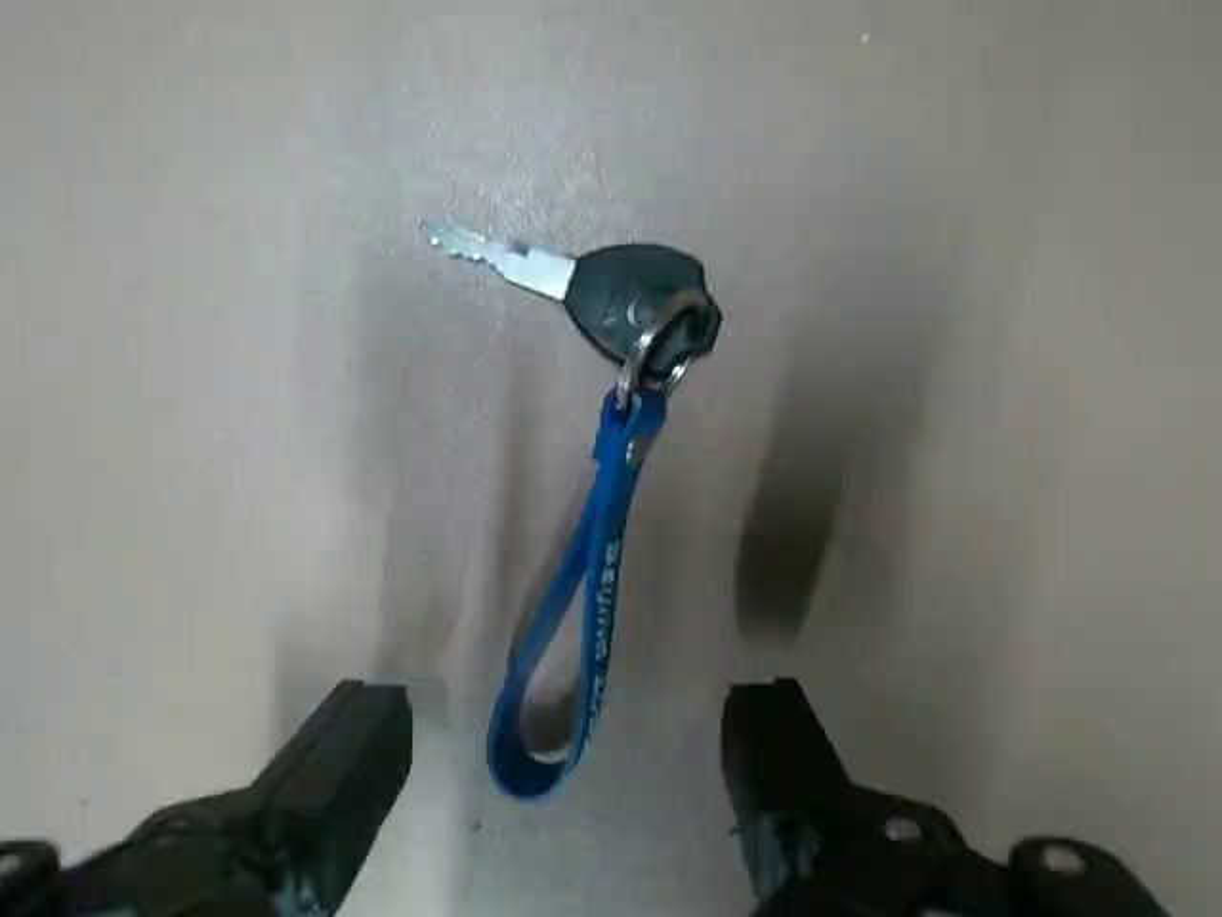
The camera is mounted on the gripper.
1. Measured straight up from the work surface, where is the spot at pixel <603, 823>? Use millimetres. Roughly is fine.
0
